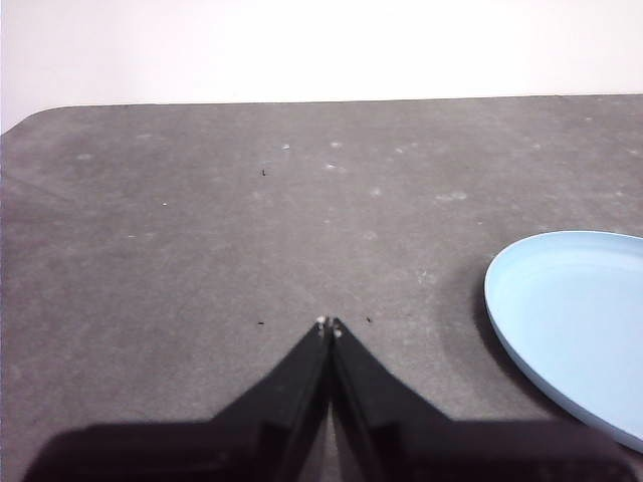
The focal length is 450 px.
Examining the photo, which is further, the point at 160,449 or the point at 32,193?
the point at 32,193

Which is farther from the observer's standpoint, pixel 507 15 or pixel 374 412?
pixel 507 15

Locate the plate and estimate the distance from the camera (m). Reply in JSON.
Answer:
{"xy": [573, 322], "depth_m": 0.312}

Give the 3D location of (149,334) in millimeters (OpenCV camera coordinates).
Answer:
(-117, 61, 298)

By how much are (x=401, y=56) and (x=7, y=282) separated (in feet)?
2.070

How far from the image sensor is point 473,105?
754mm

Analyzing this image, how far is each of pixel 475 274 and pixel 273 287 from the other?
0.521ft

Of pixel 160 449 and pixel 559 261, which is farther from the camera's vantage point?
pixel 559 261

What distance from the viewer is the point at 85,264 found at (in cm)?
36.2

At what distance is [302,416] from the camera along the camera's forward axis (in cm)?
8.4

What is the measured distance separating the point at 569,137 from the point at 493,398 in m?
0.498

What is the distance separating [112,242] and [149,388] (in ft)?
0.565

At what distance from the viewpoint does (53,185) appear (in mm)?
482

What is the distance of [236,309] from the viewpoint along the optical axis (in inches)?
12.59

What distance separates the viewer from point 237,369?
10.85 inches

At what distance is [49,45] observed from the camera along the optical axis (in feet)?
2.212

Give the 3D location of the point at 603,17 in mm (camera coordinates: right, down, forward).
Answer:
(447, -367, 743)

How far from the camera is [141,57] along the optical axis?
698mm
